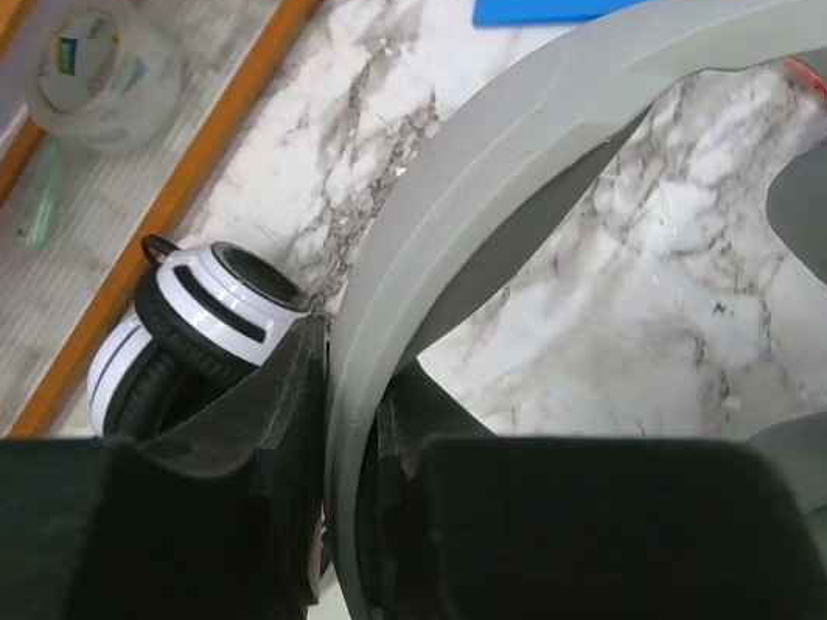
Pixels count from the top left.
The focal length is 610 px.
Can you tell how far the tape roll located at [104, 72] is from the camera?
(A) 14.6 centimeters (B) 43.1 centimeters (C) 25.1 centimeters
(B) 43.1 centimeters
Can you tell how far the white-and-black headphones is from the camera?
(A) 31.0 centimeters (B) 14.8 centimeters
(A) 31.0 centimeters
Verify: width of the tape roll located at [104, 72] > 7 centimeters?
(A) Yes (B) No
(A) Yes
